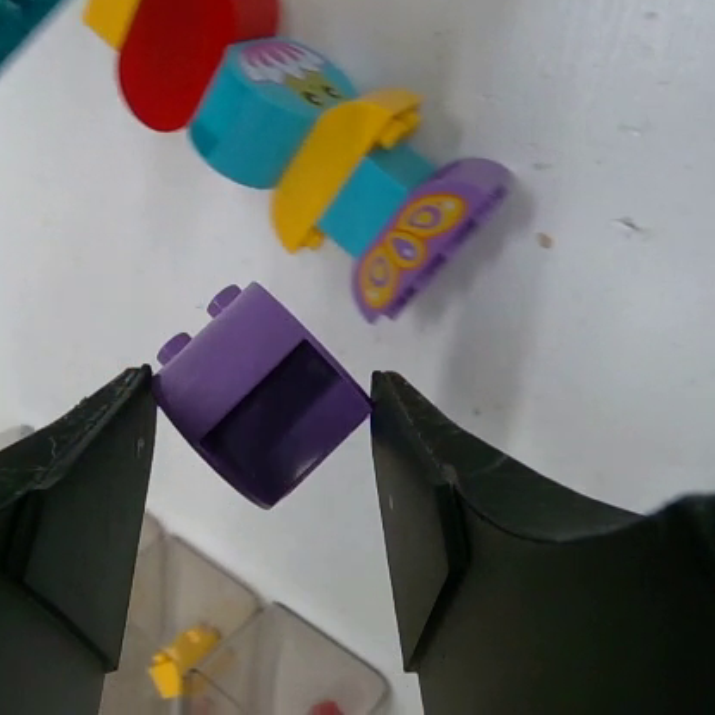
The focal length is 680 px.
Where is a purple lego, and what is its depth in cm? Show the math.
Location: (261, 400)
Opposite edges: (197, 334), (319, 461)
Size in the image = sqrt((319 - 197)^2 + (461 - 334)^2) = 176 px
Actual size: about 3.7 cm
Distance from the camera = focal length * actual size / size in the image = 680 * 3.7 / 176 = 14.3 cm
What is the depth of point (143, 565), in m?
0.403
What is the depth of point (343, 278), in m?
0.278
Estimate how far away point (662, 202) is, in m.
0.199
